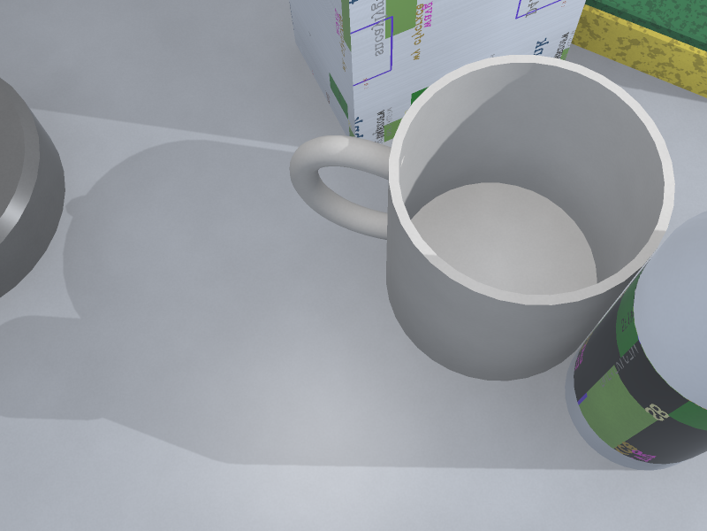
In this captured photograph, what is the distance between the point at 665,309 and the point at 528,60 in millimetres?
96

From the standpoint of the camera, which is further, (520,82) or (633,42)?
(633,42)

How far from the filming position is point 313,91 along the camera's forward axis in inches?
13.81

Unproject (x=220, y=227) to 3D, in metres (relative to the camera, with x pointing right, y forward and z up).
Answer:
(-0.054, 0.327, 0.015)

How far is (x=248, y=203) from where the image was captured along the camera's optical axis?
331 mm

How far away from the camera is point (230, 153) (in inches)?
13.39

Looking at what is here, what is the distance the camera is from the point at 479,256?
31.5cm

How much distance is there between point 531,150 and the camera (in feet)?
0.982

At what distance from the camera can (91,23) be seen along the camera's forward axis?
0.368 m

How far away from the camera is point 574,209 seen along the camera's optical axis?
0.313 meters

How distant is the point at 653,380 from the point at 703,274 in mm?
39

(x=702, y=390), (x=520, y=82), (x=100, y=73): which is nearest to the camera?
(x=702, y=390)

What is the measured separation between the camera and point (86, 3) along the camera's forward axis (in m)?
0.373

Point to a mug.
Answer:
(506, 210)

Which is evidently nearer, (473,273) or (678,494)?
(678,494)

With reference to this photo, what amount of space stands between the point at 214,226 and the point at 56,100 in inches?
3.76

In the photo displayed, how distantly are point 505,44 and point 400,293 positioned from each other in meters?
0.110

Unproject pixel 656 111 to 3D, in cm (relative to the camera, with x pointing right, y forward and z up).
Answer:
(12.8, 34.2, 6.5)
